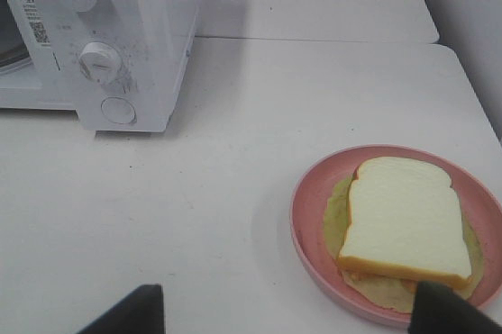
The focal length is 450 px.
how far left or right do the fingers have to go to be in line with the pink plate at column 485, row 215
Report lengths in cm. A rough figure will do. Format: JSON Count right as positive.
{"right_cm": 20}
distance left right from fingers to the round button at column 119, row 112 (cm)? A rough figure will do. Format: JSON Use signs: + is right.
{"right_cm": -18}
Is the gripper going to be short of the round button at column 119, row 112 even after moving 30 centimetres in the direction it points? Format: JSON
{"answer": true}
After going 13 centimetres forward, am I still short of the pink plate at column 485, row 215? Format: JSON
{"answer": true}
